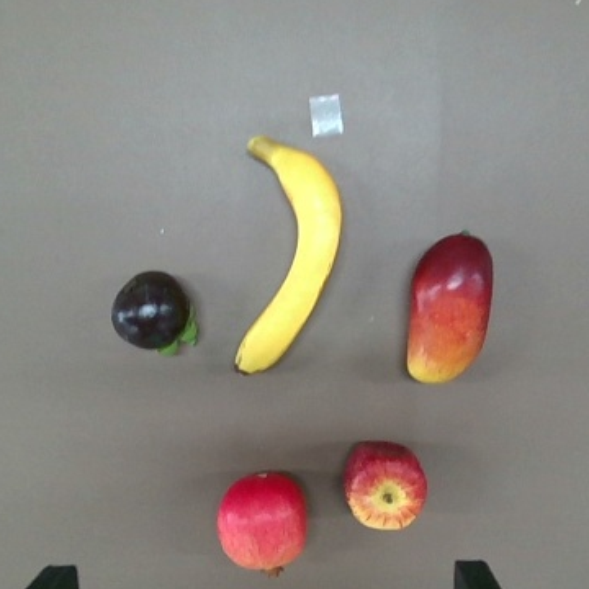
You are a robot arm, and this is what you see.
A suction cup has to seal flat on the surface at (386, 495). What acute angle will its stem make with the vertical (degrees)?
6
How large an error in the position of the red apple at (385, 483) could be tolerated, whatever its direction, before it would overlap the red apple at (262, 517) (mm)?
34
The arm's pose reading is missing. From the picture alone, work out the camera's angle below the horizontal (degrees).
83
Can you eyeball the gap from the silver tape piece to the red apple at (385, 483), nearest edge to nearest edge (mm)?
251
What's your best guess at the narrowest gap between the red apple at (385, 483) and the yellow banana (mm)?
97
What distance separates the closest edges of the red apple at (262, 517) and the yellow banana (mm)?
84
